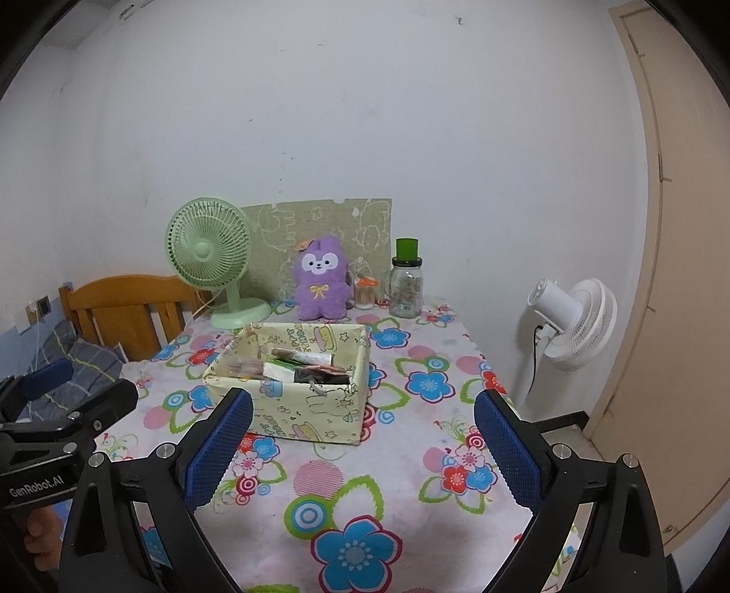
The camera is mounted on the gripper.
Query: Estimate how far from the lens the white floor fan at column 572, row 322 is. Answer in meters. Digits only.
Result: 0.619
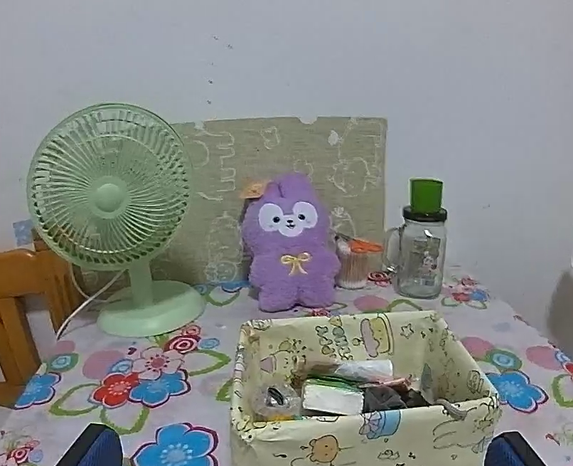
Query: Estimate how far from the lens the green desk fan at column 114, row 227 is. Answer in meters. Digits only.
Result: 0.510
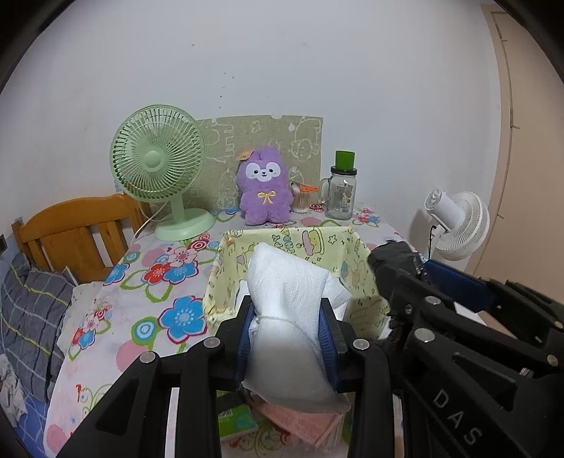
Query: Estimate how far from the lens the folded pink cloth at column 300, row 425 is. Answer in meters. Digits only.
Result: 0.145
